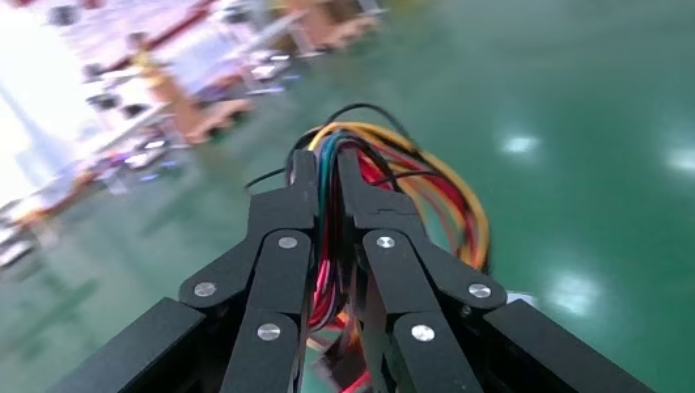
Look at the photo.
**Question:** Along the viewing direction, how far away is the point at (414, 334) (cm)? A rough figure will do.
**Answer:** It's 10 cm away.

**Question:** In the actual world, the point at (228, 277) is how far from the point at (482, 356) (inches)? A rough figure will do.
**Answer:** It comes to 2 in.

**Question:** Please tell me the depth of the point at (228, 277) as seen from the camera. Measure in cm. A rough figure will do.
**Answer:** It's roughly 11 cm from the lens.

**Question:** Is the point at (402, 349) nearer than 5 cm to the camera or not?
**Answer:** no

